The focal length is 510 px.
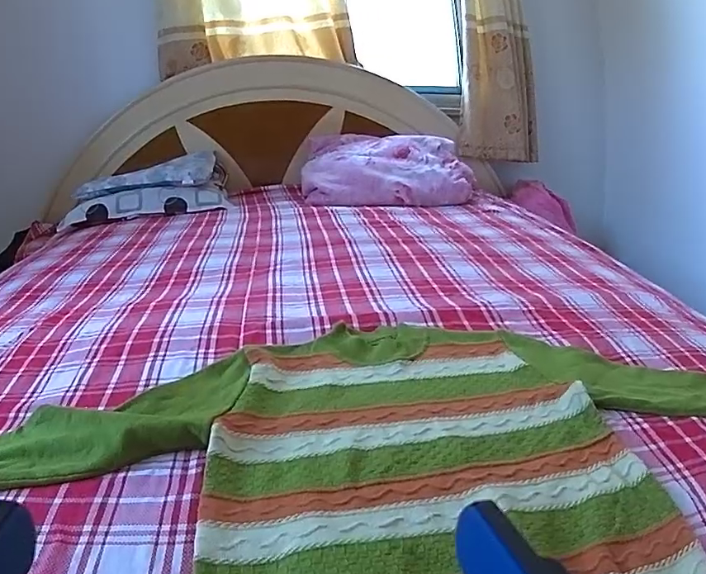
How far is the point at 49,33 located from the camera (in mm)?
1565

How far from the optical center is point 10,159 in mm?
1667

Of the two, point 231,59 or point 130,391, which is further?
point 231,59

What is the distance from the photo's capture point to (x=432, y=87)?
1966mm

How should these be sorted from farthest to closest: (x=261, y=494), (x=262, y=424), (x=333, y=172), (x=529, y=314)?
(x=333, y=172), (x=529, y=314), (x=262, y=424), (x=261, y=494)

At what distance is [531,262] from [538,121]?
4.230 ft

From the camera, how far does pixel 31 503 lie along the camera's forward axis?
33.4 cm

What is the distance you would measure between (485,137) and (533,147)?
25.0cm

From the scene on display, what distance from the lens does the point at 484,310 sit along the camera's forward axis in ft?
2.398

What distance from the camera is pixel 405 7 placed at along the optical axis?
185.3cm

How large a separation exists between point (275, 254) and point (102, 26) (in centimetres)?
136.6

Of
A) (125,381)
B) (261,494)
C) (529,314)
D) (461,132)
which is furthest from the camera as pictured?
(461,132)

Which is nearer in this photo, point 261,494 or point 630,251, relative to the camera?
point 261,494

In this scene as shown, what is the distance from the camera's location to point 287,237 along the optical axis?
1169 mm

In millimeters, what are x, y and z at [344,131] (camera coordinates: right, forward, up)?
(-13, 1842, 583)

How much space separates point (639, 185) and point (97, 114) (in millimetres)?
2230

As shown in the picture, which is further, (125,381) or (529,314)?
(529,314)

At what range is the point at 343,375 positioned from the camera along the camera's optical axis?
55.4 centimetres

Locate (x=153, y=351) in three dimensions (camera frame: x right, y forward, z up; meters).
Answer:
(-0.257, 0.614, -0.081)

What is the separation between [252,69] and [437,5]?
838mm

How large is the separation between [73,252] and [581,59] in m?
2.151

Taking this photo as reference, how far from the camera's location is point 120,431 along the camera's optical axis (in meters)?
0.409

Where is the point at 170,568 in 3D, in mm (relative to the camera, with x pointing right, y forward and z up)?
(-119, 289, -192)
